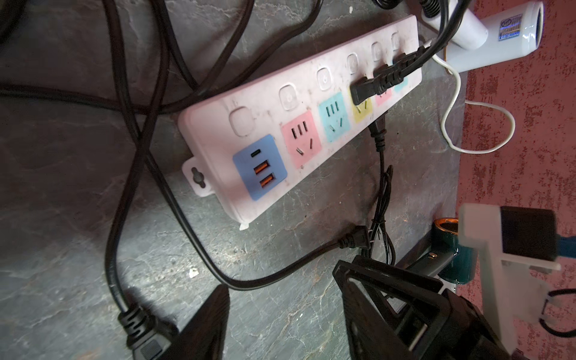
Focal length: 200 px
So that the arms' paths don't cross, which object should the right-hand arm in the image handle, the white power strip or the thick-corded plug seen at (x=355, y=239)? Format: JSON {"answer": "the thick-corded plug"}
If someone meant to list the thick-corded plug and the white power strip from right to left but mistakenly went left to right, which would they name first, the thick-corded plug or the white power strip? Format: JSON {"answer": "the white power strip"}
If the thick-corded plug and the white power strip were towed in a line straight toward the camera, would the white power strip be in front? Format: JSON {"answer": "yes"}
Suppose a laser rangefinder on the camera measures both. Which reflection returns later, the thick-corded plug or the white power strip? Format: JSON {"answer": "the thick-corded plug"}
